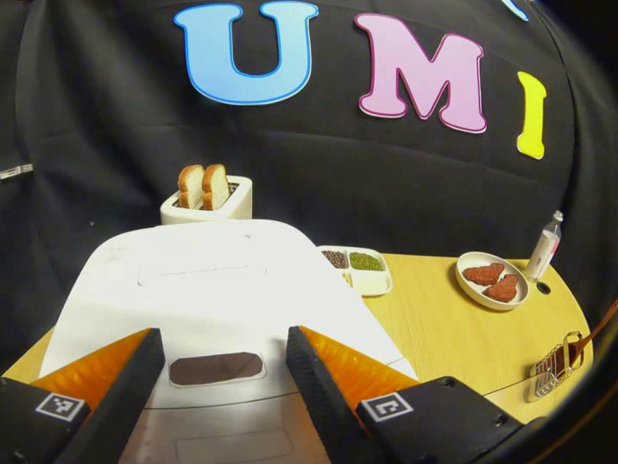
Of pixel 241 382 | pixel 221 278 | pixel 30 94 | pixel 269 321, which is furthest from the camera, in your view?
pixel 30 94

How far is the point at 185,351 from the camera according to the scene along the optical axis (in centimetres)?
14.4

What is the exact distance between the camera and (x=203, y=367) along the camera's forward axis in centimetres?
13.6

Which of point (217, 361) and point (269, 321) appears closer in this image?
point (217, 361)

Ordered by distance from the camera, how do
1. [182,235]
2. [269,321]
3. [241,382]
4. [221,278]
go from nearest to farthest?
[241,382] < [269,321] < [221,278] < [182,235]

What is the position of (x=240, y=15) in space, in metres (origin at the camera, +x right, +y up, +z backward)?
(-0.094, 0.532, -0.412)

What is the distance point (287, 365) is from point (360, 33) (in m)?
0.665

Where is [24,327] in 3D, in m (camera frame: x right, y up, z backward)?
(-0.797, -0.355, -0.439)

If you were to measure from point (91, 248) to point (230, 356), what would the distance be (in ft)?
2.524

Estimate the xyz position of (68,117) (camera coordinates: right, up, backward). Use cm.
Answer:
(-59.1, 34.9, -44.9)

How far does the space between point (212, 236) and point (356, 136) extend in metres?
0.436

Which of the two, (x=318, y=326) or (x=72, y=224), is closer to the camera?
(x=318, y=326)

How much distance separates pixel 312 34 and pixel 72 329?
67.3 cm

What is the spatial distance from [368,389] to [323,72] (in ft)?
1.974

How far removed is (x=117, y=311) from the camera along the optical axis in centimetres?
15.9

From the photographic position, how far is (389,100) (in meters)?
0.535

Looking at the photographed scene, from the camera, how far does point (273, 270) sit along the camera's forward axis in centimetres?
23.3

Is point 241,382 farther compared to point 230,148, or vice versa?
point 230,148

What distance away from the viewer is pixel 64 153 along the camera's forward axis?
19.04 inches

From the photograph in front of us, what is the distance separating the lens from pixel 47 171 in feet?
1.568

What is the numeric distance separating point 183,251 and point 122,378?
0.175 meters

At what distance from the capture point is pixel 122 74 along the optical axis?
0.440m

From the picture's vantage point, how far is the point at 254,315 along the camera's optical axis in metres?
0.183
